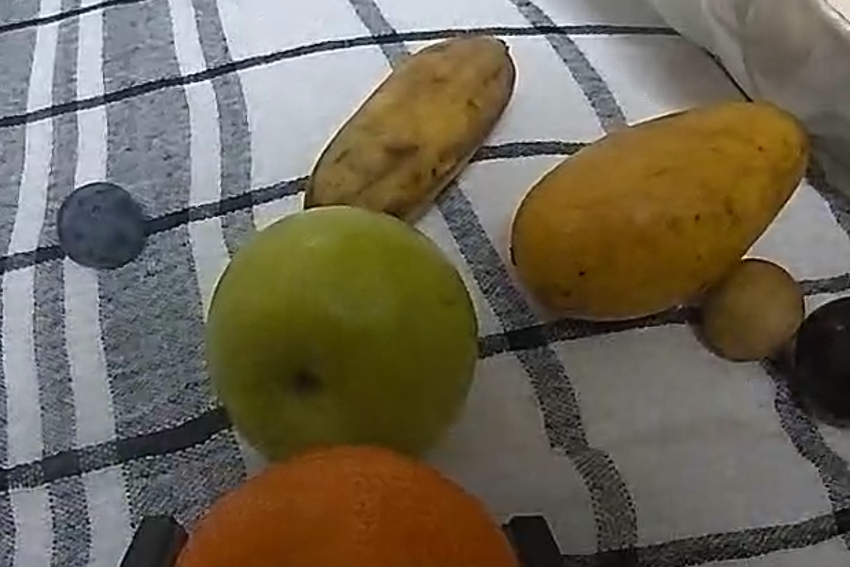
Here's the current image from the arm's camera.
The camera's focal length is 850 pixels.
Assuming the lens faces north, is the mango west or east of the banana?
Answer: east
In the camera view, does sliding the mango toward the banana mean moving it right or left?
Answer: left
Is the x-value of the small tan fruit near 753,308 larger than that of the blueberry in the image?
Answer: yes
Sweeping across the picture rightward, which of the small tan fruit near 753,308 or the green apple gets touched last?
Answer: the small tan fruit
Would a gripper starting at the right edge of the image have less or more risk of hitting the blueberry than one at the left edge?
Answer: less
